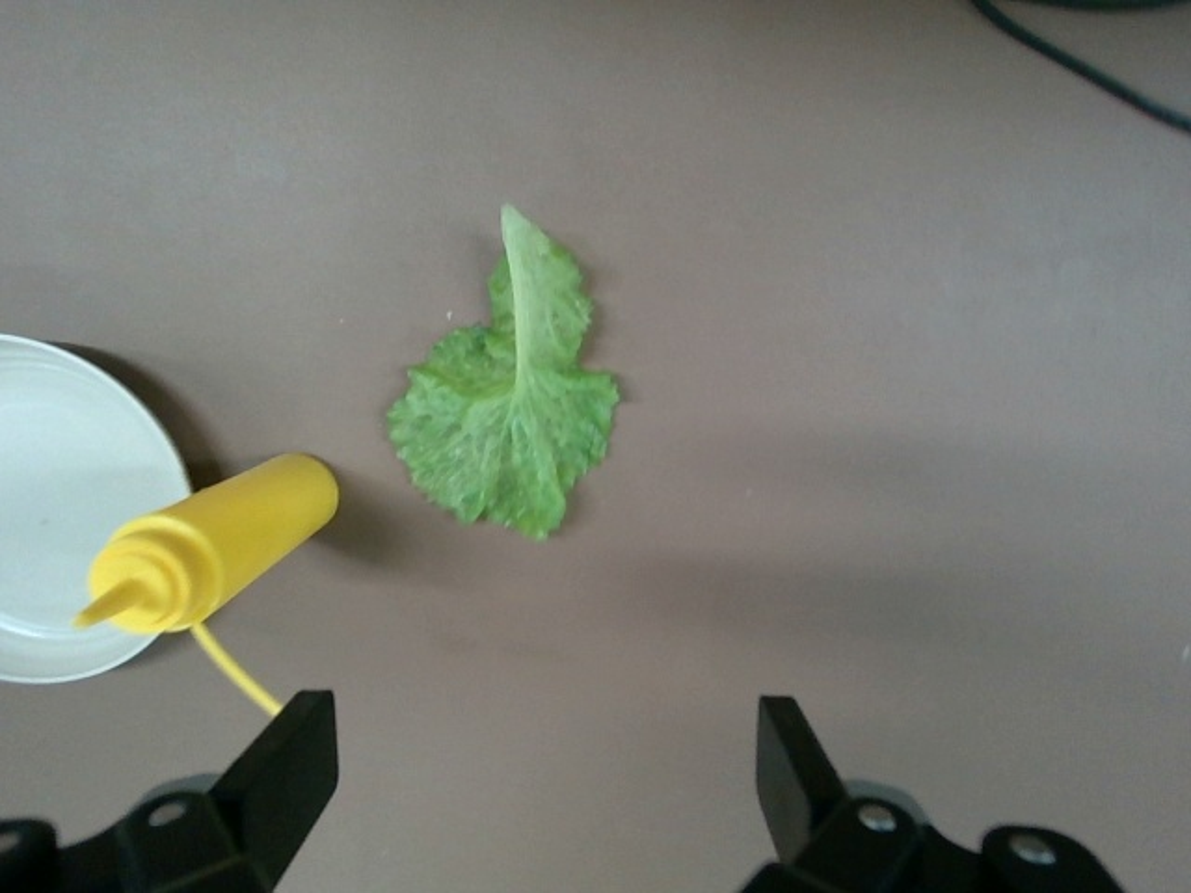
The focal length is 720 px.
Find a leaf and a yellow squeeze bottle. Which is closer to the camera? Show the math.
Leaf: pixel (503, 419), depth ≈ 38.7 cm
Yellow squeeze bottle: pixel (183, 559), depth ≈ 26.7 cm
Comparison: 26.7 < 38.7
Answer: yellow squeeze bottle
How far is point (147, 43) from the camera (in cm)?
36.5
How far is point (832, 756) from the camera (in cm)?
44.6
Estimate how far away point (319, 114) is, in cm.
37.2
